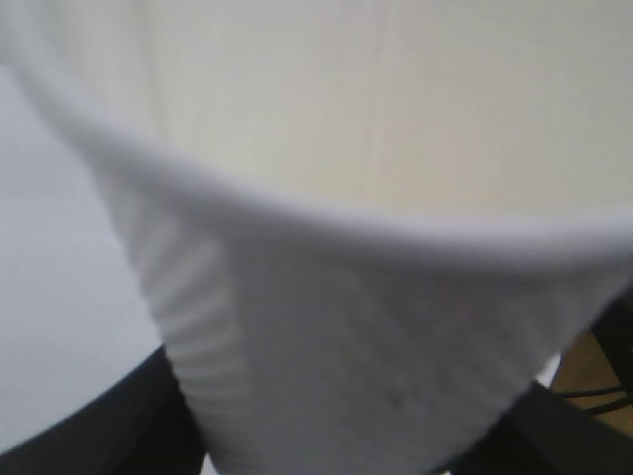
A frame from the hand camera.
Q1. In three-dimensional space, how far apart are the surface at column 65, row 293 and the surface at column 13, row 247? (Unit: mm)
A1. 65 millimeters

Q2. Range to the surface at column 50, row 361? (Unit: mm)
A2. 276 millimeters

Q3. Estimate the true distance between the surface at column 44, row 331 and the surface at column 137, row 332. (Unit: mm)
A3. 54 millimeters

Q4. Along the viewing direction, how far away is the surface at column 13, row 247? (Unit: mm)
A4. 346 millimeters

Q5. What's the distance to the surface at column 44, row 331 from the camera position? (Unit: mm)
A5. 293 millimeters

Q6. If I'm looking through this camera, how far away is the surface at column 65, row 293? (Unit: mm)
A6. 318 millimeters

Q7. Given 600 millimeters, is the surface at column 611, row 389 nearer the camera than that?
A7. yes

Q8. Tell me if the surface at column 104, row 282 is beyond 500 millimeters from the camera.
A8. no

